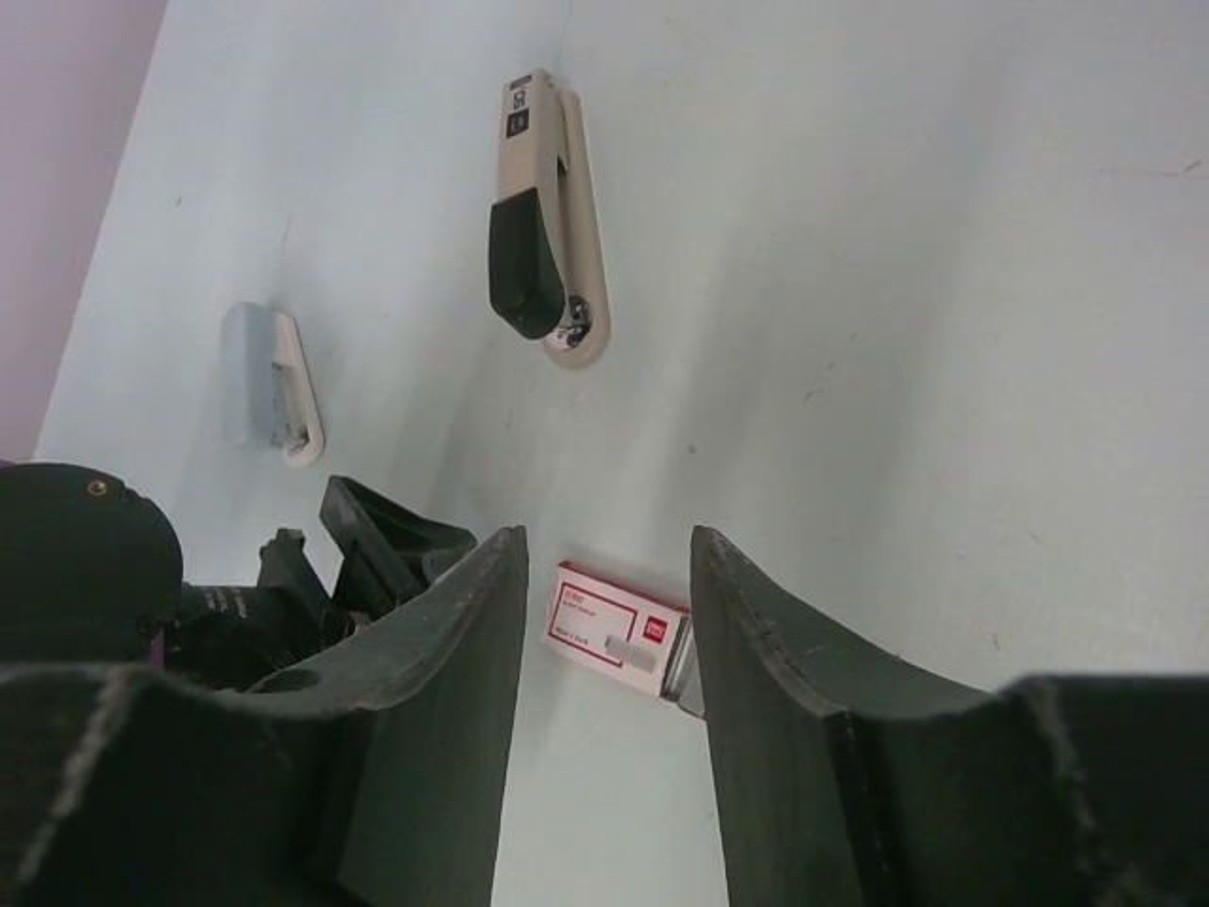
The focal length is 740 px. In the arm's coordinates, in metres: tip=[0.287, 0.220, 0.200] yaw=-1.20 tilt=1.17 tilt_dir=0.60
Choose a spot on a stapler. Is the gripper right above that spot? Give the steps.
Stapler: pixel (543, 246)
Where the gripper would land: (818, 580)
Gap right in the picture ≈ -0.095 m
Gap up in the picture ≈ 0.144 m
Picture right, in the arm's axes = (cos(yaw), sin(yaw)) = (cos(-1.20), sin(-1.20)) = (0.362, -0.932)
Picture up, in the arm's axes = (-sin(yaw), cos(yaw)) = (0.932, 0.362)
Move = gap right × picture right + gap up × picture up = -0.095 × (0.362, -0.932) + 0.144 × (0.932, 0.362) = (0.100, 0.141) m
Goal = tip + move = (0.287, 0.220) + (0.100, 0.141) = (0.387, 0.361) m
Length of the move = √(0.100² + 0.141²) = 0.173 m
Lined up (within 0.02 m)? 0.173 ≥ 0.02, so no
